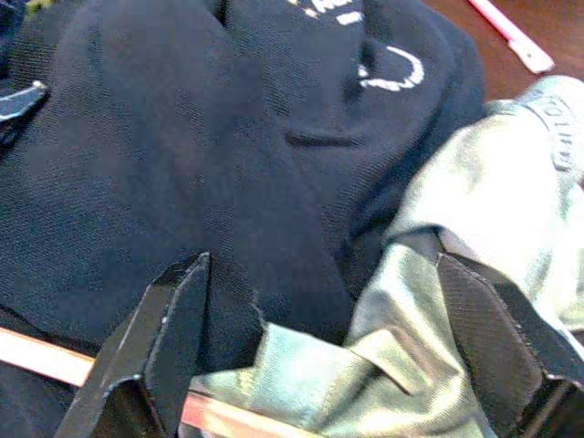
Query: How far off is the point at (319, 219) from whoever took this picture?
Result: Roughly 119 mm
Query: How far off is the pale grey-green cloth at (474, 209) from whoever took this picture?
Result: Roughly 118 mm
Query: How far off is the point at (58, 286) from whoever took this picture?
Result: Roughly 102 mm
